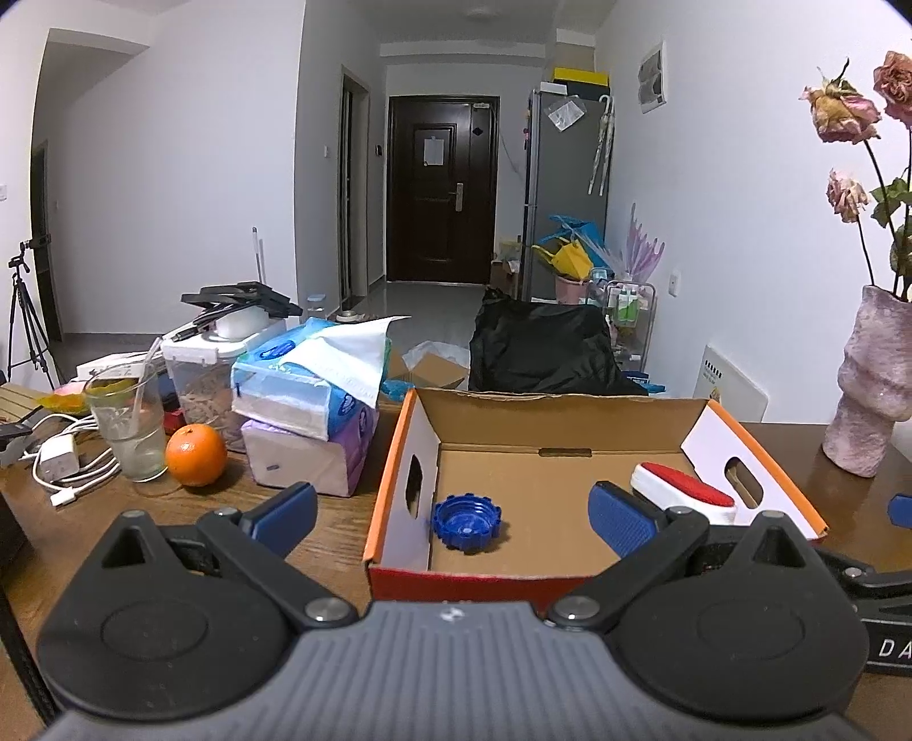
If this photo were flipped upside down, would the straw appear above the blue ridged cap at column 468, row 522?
No
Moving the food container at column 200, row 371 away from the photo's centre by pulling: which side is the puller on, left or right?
Left
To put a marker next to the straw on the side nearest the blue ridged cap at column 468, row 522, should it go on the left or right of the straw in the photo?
Right
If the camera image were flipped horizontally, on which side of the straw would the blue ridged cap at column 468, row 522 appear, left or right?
Left
